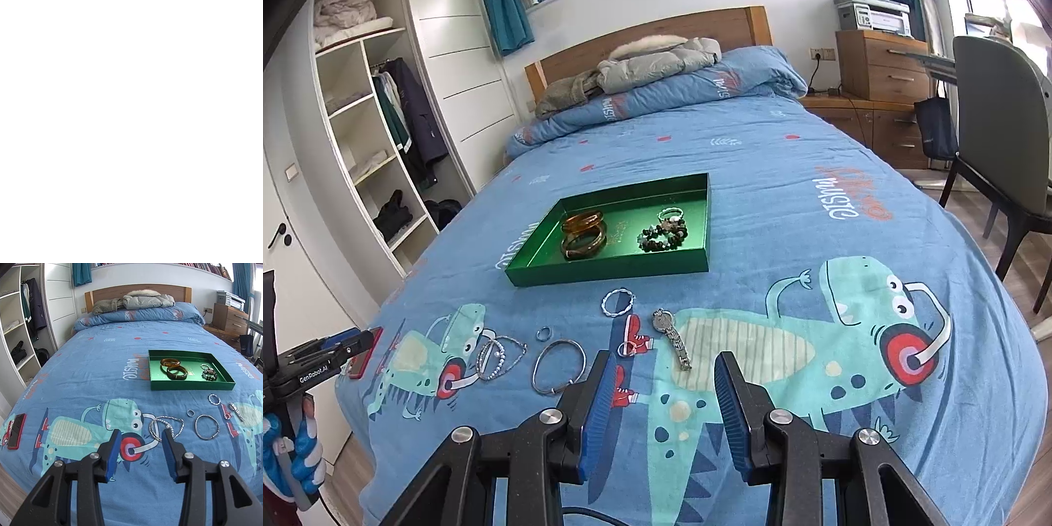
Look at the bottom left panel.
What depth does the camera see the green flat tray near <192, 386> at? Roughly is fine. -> 34 cm.
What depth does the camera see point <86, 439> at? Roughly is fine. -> 28 cm.
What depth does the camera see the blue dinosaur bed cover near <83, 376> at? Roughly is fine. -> 47 cm.
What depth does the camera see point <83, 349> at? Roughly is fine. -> 71 cm.
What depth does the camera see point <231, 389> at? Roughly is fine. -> 33 cm.
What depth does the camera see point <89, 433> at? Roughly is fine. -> 29 cm.
